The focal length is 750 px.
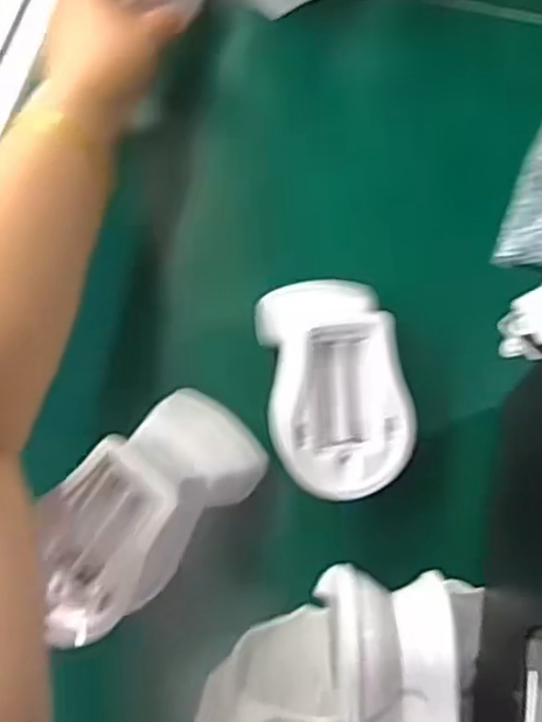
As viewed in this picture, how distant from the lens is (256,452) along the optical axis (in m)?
0.400

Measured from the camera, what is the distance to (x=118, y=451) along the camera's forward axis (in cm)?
33.6

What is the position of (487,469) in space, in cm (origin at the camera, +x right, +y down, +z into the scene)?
(12.3, 6.1, 42.0)

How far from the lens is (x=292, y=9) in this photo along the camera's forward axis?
1.735 ft

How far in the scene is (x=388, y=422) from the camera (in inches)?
14.53

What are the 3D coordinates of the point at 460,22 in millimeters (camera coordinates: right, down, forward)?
(142, -254, 535)

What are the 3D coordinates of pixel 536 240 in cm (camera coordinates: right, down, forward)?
(16.9, -7.7, 46.0)

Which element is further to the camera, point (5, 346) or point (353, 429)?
point (353, 429)

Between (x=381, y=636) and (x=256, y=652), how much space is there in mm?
78

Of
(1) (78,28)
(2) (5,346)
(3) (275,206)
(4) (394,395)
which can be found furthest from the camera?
(3) (275,206)

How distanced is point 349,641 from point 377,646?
0.043 feet

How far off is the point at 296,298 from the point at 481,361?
124mm

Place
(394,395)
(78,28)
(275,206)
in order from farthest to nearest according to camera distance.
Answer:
1. (275,206)
2. (78,28)
3. (394,395)

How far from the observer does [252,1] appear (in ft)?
1.729

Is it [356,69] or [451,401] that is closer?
[451,401]

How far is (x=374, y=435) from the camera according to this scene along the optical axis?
373mm

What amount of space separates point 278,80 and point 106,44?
0.476 ft

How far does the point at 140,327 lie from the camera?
45.7 cm

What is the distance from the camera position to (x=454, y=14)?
53.2 cm

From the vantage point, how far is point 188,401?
408 millimetres

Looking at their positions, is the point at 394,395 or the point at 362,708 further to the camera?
the point at 394,395

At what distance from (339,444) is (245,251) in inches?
6.87

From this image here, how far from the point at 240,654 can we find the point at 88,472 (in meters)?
0.123
